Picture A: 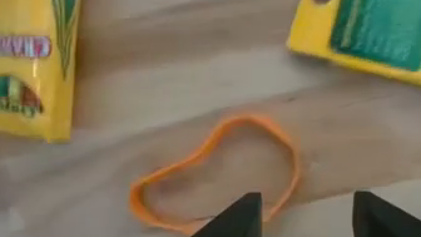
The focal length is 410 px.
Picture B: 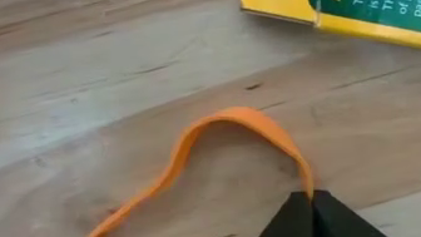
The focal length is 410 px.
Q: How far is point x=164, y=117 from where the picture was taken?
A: roughly 105 mm
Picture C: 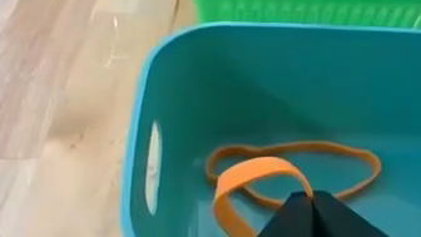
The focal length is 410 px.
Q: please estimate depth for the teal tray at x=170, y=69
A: roughly 151 mm
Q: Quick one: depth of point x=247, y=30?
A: roughly 153 mm
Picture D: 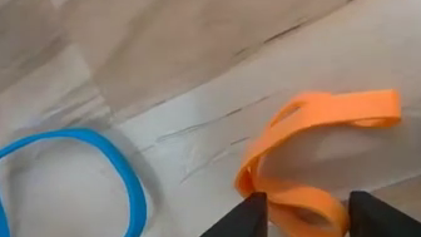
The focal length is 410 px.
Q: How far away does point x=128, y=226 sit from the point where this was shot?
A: roughly 128 mm
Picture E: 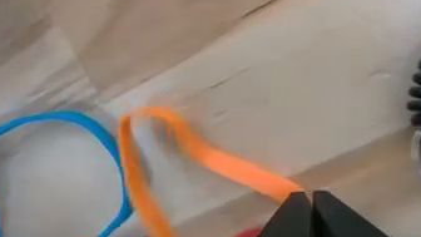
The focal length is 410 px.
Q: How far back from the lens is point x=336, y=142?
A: roughly 108 mm
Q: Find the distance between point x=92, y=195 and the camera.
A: roughly 134 mm
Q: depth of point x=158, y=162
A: roughly 125 mm
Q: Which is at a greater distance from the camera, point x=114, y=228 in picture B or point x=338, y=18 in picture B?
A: point x=114, y=228 in picture B
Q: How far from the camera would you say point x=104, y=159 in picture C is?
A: roughly 184 mm
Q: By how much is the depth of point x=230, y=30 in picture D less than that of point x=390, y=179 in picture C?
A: 68 mm
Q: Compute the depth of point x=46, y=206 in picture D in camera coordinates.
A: roughly 137 mm
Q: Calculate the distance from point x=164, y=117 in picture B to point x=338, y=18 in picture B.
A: roughly 49 mm
